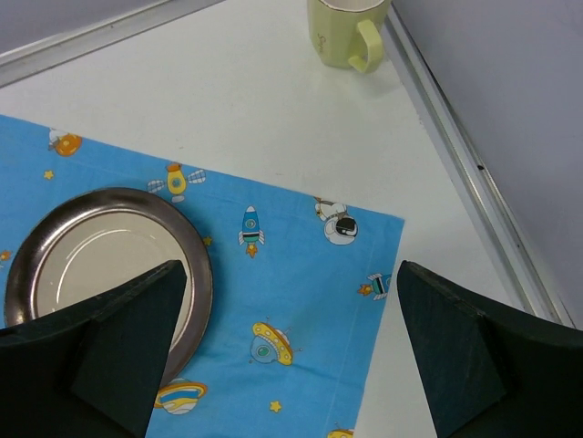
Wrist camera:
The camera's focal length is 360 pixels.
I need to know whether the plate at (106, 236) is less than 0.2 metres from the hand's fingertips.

no

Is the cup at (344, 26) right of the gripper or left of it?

right

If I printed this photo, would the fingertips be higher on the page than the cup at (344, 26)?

no

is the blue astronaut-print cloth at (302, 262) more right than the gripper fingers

yes

